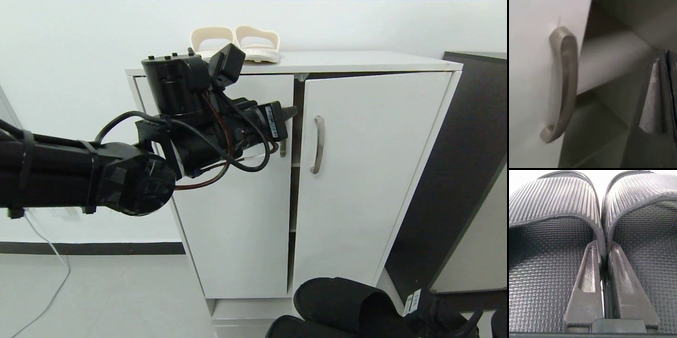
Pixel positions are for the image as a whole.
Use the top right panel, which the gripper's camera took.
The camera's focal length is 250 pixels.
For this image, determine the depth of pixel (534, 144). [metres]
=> 0.205
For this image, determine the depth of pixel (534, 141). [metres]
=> 0.203
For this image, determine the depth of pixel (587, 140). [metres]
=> 0.588
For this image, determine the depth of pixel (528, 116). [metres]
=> 0.185
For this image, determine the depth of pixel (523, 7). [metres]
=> 0.144
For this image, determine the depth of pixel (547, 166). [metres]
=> 0.234
